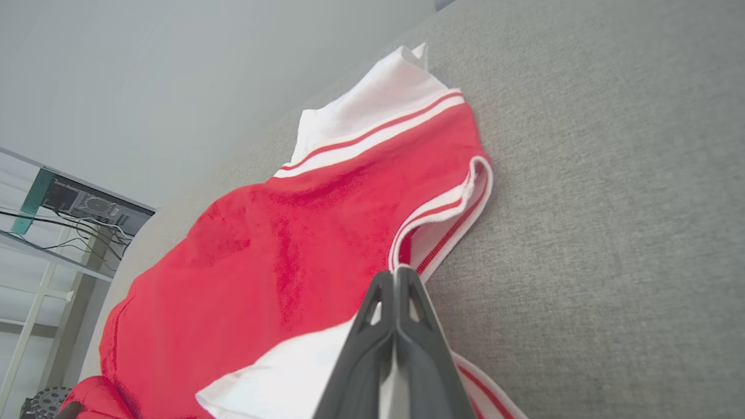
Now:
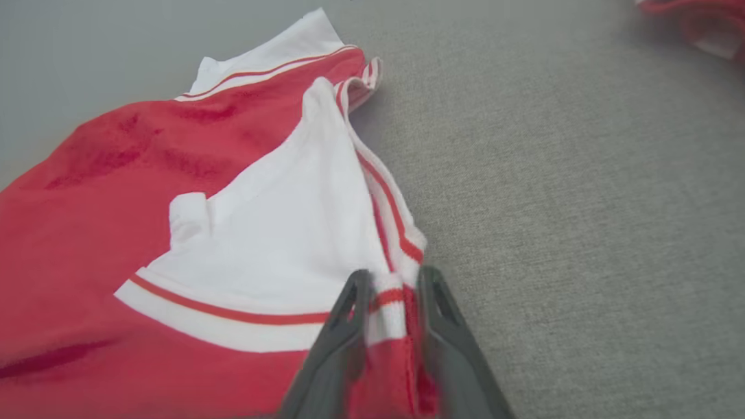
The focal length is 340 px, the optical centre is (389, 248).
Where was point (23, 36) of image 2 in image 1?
[137, 106]
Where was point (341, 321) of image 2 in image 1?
on the gripper
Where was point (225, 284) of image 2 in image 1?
out of view
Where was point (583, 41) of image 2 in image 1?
out of view
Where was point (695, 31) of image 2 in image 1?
out of view
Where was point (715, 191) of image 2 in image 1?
out of view
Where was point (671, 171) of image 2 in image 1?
out of view
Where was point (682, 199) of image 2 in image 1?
out of view
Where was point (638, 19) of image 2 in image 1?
out of view
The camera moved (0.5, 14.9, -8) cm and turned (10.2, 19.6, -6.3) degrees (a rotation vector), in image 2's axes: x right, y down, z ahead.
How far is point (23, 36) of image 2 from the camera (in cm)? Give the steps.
In image 1: (137, 106)
Lens distortion: too large to triangulate
Depth by eye ~ 58.3 cm
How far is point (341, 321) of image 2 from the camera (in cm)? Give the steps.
In image 1: it moves with the camera, so can't triangulate
Depth by eye ~ 8.4 cm
